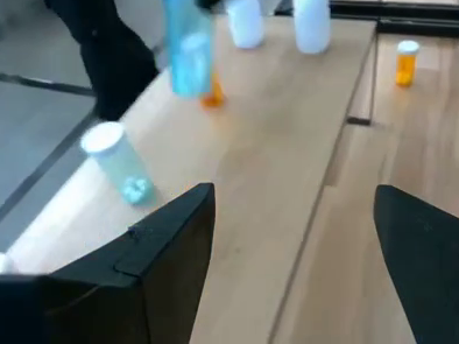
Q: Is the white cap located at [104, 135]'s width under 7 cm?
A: Yes
